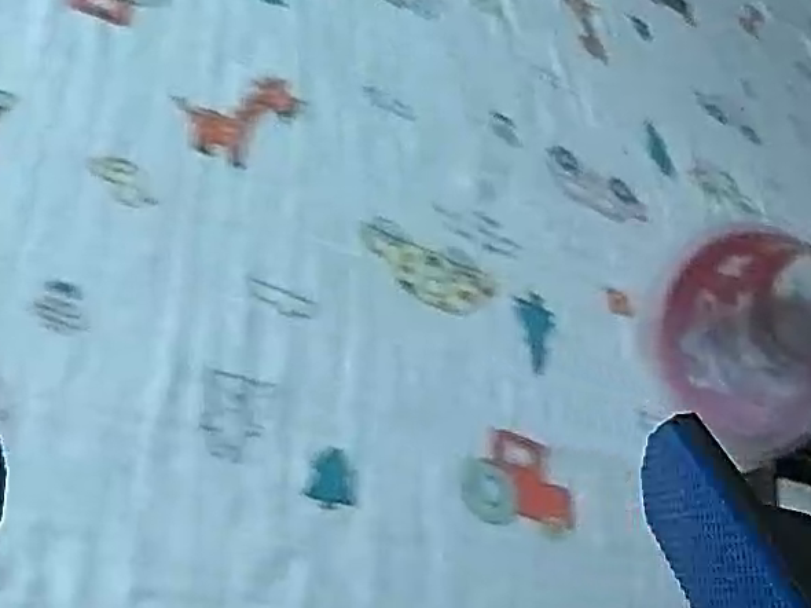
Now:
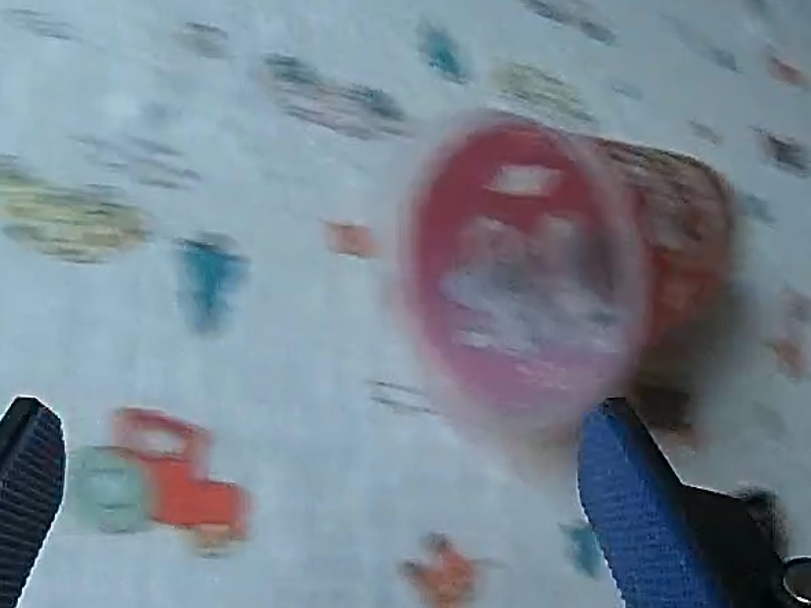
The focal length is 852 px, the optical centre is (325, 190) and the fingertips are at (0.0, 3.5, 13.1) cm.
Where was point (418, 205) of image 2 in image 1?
[672, 281]
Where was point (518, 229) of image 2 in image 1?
[721, 300]
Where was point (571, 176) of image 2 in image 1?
[763, 264]
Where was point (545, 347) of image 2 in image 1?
[735, 389]
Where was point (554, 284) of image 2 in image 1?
[737, 342]
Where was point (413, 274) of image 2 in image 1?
[661, 332]
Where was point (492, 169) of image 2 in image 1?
[723, 257]
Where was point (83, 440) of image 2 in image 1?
[472, 454]
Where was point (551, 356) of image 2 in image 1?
[740, 397]
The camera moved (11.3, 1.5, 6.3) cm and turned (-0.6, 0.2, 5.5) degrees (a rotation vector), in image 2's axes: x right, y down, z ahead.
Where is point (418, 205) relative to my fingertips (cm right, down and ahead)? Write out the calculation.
In image 1: (672, 281)
Lens distortion: too large to triangulate
Estimated depth ≈ 25.6 cm
Right of the camera = (x - centre x) * depth / focal length = (418 - 325) * 25.6 / 852 = 2.8 cm
Down from the camera = (y - centre y) * depth / focal length = (205 - 190) * 25.6 / 852 = 0.5 cm
From the fingertips = (right, down, depth) - fingertips = (2.8, 0.5, 25.6) - (0.0, 3.5, 13.1) = (2.8, -3.0, 12.5) cm
Would the fingertips close on that exact spot? no
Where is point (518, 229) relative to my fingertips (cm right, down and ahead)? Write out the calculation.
In image 1: (721, 300)
Lens distortion: too large to triangulate
Estimated depth ≈ 22.4 cm
Right of the camera = (x - centre x) * depth / focal length = (518 - 325) * 22.4 / 852 = 5.1 cm
Down from the camera = (y - centre y) * depth / focal length = (229 - 190) * 22.4 / 852 = 1.0 cm
From the fingertips = (right, down, depth) - fingertips = (5.1, 1.0, 22.4) - (0.0, 3.5, 13.1) = (5.1, -2.5, 9.3) cm
Would the fingertips close on that exact spot? no
